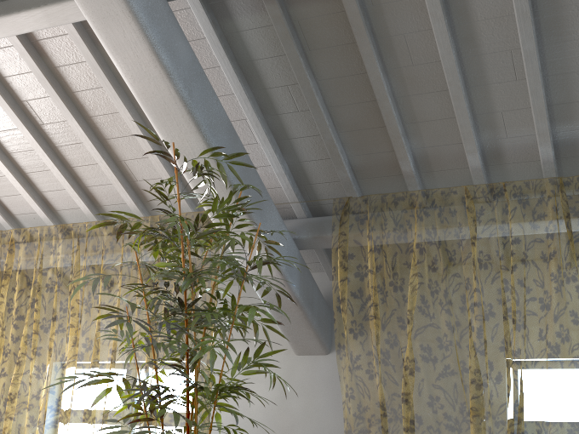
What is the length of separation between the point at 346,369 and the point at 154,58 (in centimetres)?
680

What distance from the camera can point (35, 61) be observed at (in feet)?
15.9

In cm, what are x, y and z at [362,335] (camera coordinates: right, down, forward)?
(112, 183, 1152)

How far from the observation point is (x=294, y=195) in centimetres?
519

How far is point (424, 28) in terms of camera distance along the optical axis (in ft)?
13.4

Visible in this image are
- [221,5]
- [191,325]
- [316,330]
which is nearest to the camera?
[191,325]

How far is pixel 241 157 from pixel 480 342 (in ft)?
22.4

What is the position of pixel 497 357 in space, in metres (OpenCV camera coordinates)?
(2.89, 1.96, 10.32)

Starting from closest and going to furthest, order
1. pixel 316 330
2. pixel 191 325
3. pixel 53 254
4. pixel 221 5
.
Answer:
1. pixel 191 325
2. pixel 221 5
3. pixel 316 330
4. pixel 53 254

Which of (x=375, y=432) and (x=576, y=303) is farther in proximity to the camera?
(x=375, y=432)

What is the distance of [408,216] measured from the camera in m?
11.4

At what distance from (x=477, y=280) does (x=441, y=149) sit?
6458 mm

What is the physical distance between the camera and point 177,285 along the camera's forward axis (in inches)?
148

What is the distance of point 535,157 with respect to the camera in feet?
14.9

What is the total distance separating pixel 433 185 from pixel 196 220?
181 cm

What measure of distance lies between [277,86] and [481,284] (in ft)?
22.3

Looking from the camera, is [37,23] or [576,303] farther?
[576,303]

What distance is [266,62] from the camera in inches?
177

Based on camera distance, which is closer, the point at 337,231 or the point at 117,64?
the point at 117,64

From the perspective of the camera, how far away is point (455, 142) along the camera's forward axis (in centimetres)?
459

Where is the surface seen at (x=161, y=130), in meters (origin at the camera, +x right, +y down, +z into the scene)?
(-0.72, -0.48, 4.29)

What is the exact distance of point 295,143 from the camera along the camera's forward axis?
4922 millimetres

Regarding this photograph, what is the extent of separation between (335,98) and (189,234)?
1272 mm
